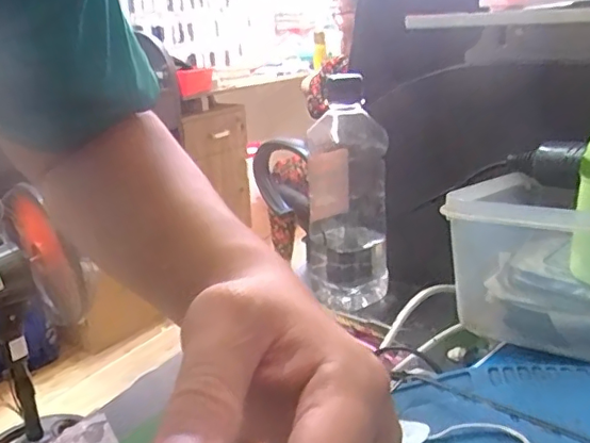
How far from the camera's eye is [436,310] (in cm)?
54.6

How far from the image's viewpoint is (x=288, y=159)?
6.332ft

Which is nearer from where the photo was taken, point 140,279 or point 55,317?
point 140,279

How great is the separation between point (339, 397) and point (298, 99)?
8.122 ft

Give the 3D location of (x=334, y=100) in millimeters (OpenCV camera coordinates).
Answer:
(32, -97, 484)

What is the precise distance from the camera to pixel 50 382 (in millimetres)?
1893

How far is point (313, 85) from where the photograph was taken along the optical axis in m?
1.638

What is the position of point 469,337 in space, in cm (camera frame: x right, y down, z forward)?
(13.2, 8.8, 45.8)

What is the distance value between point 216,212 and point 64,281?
3.810ft

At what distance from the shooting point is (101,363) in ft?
6.402

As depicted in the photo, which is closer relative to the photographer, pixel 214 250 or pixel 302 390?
pixel 302 390

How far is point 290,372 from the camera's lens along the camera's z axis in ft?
0.664

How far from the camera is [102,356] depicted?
6.440 ft

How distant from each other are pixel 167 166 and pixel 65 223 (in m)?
0.081

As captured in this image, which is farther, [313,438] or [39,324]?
[39,324]

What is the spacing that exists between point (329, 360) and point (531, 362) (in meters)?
0.165

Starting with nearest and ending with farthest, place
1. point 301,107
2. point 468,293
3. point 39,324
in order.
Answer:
point 468,293 < point 39,324 < point 301,107

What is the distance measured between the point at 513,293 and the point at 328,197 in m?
0.195

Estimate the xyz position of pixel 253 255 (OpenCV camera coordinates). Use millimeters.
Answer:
(-20, 16, 290)

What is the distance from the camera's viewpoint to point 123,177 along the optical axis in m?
0.387

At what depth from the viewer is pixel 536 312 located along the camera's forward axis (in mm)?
327

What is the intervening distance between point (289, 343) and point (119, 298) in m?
1.941

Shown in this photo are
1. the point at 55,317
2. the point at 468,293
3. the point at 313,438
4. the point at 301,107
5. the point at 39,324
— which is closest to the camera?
the point at 313,438
